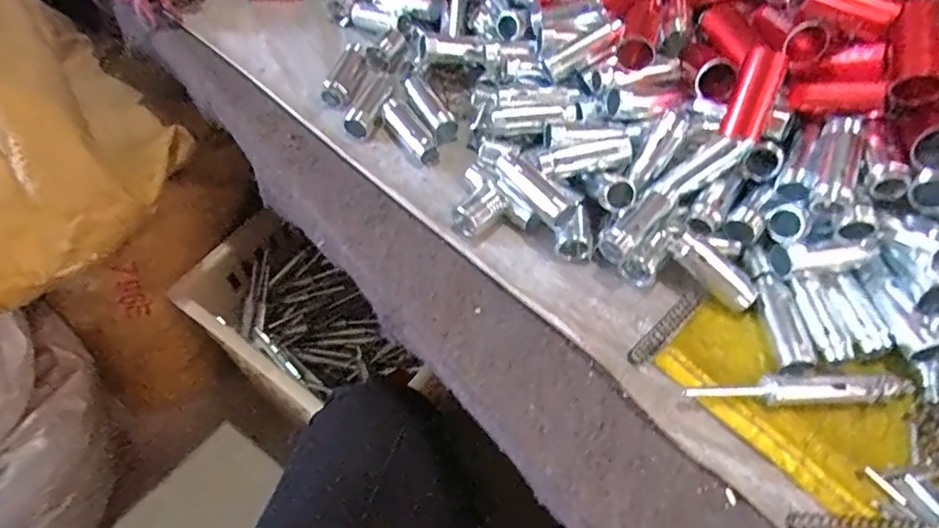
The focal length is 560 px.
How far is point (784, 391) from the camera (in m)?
0.353
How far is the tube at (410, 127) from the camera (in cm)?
48.7
